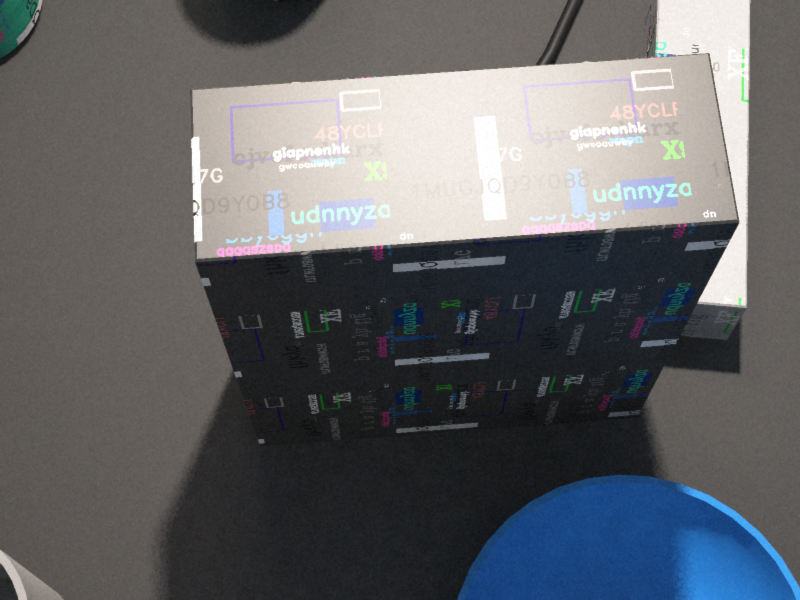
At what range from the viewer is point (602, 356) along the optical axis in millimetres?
557

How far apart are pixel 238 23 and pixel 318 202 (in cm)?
29.6

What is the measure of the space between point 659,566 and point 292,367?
0.614 ft

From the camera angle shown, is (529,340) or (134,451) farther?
(134,451)

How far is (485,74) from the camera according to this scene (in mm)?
463

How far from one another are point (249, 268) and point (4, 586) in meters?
0.243

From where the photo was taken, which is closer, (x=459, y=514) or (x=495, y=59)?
(x=459, y=514)

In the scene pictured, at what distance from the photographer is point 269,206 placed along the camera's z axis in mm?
446

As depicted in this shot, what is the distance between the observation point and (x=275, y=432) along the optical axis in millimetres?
620

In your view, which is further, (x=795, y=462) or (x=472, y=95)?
(x=795, y=462)

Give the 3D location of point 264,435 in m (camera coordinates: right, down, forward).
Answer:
(-0.058, 0.058, 0.623)

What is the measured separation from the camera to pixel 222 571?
61.9 cm

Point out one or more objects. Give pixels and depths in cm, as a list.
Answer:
- box [458, 242]: 44.2 cm

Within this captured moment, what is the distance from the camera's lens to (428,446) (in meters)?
0.639

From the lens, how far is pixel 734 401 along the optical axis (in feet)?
2.119

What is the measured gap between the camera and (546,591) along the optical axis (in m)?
0.608

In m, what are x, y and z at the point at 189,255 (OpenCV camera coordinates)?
(-0.098, -0.021, 0.672)

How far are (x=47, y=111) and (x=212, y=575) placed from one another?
242mm
